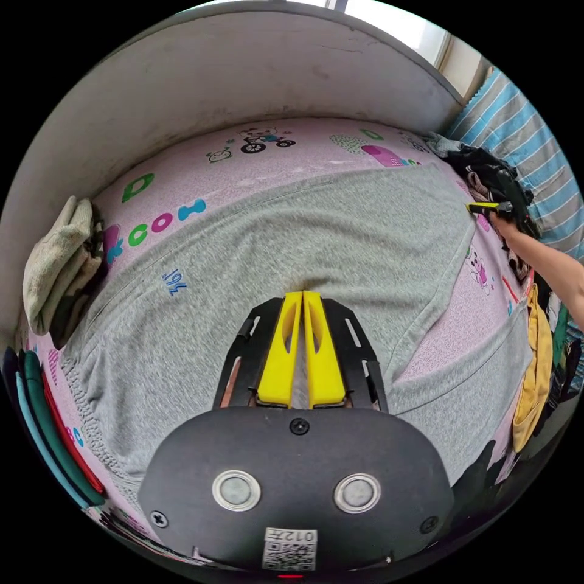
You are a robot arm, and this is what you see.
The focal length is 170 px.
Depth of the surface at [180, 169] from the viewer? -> Its depth is about 0.265 metres.
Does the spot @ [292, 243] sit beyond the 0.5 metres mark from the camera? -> no
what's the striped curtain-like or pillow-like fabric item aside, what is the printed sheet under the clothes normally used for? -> It's normally used to cover a bed or mattress.
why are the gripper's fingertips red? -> They aren't red, the gripper's fingertips are yellow.
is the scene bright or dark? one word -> Bright
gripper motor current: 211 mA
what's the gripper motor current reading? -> The gripper motor current reads 211 mA.
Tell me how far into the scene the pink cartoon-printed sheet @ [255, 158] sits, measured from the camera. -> Depth: 0.282 metres.
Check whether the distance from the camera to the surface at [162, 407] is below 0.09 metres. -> no
